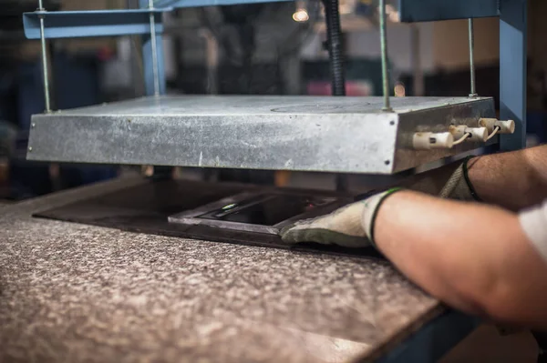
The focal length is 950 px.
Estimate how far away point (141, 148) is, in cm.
160.1
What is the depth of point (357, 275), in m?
1.365
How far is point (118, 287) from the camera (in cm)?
136.6
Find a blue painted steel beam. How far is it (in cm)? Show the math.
Position in the image: (90, 23)
Opposite edges: (25, 26), (159, 21)
Span in pixels = sqrt((159 - 25)^2 + (26 - 21)^2) = 134 px
Actual span: about 27.7 cm
Distance = focal length * actual span / span in pixels = 950 * 27.7 / 134 = 196.4 cm
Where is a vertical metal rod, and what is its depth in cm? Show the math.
Position in the image: (472, 57)
Opposite edges: (470, 18), (473, 96)
Span in pixels = sqrt((473 - 470)^2 + (96 - 18)^2) = 78 px
Actual span: about 13.8 cm
Distance = focal length * actual span / span in pixels = 950 * 13.8 / 78 = 168.1 cm
